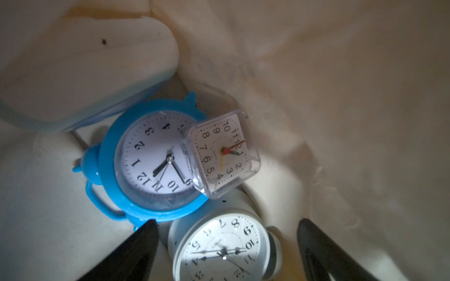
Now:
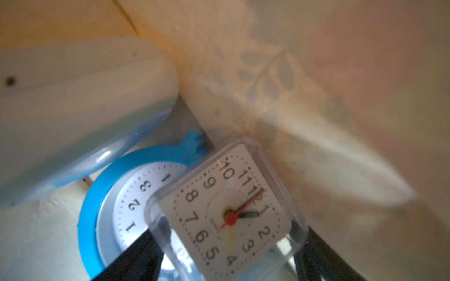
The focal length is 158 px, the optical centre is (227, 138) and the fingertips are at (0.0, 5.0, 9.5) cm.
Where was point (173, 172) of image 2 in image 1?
[171, 122]
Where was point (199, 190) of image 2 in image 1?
[210, 133]
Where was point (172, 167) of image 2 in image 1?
[171, 118]
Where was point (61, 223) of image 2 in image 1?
[53, 168]
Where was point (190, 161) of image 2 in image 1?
[194, 112]
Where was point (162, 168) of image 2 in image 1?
[163, 119]
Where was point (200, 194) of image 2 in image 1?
[210, 135]
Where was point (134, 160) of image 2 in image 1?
[146, 108]
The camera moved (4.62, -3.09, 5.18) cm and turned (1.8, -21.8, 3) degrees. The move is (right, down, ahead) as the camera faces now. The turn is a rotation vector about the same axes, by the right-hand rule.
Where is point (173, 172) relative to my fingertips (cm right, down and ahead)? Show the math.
Same point in image 1: (171, 122)
Lens distortion: small
Corrected for the turn = (171, 122) rotated by (-1.8, 21.8, -3) degrees = (233, 129)
Disparity in x = 233 - 173 = 60 px
Pixels from centre = 233 - 227 = 6 px
Depth = (focal length * move right - pixels from centre * move ahead) / disparity = (158 * 4.62 - 6 * 5.18) / 60 = (729.96 - 31.08) / 60 = 698.88 / 60 = 11.6 cm
Right of the camera ≈ -4.0 cm
Down from the camera ≈ 2.3 cm
Offset = (right, down, depth) - fingertips = (-4.0, 2.3, 11.6) - (0.0, 5.0, 9.5) = (-4.0, -2.7, 2.1) cm
Would the fingertips close on that exact spot? no
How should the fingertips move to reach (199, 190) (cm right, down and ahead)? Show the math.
Same point in image 1: (210, 133)
Lens distortion: small
Corrected for the turn = (210, 133) rotated by (-1.8, 21.8, -3) degrees = (271, 137)
Disparity in x = 271 - 199 = 72 px
Pixels from centre = 271 - 227 = 44 px
Depth = (focal length * move right - pixels from centre * move ahead) / disparity = (158 * 4.62 - 44 * 5.18) / 72 = (729.96 - 227.92) / 72 = 502.04 / 72 = 7.0 cm
Right of the camera = (x - centre x) * depth / focal length = (199 - 227) * 7.0 / 158 = -1.2 cm
Down from the camera = (y - centre y) * depth / focal length = (190 - 138) * 7.0 / 158 = 2.3 cm
Offset = (right, down, depth) - fingertips = (-1.2, 2.3, 7.0) - (0.0, 5.0, 9.5) = (-1.2, -2.7, -2.5) cm
Would the fingertips close on that exact spot? no
